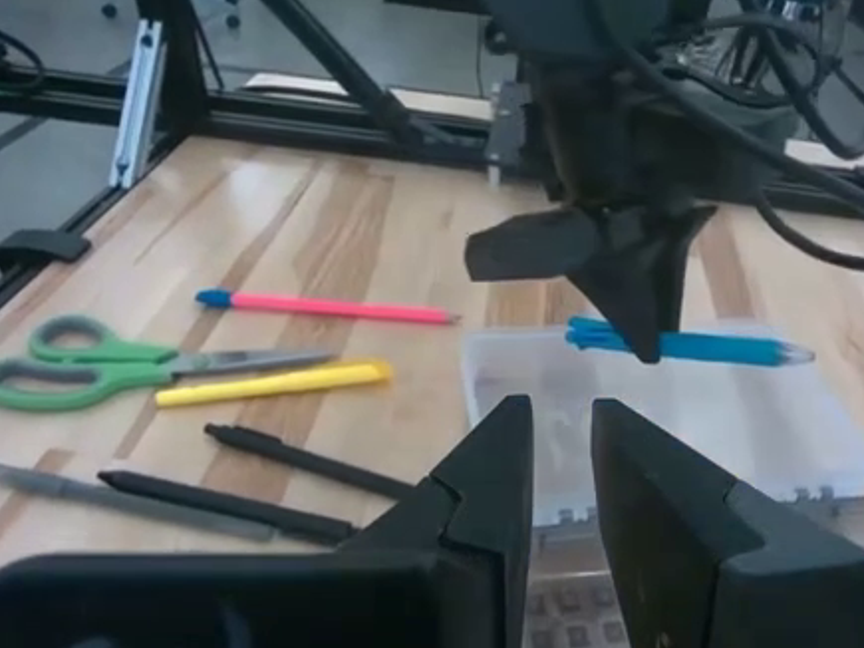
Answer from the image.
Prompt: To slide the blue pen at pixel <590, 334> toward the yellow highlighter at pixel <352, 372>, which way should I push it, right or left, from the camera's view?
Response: Left.

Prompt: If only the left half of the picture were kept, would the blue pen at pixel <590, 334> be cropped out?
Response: Yes.

